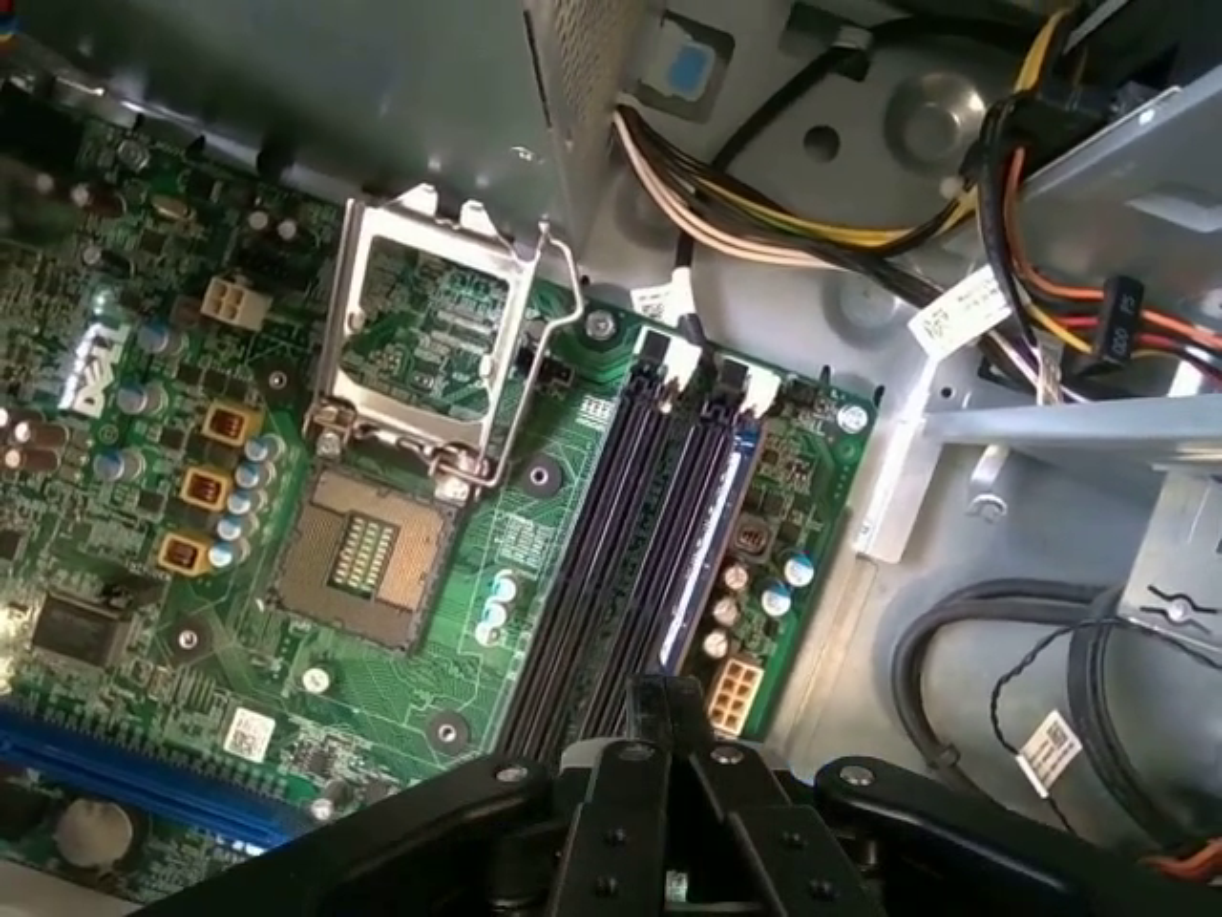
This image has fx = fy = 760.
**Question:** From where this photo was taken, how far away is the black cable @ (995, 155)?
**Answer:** 6.0 in

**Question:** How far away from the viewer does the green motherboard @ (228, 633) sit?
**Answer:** 8.1 in

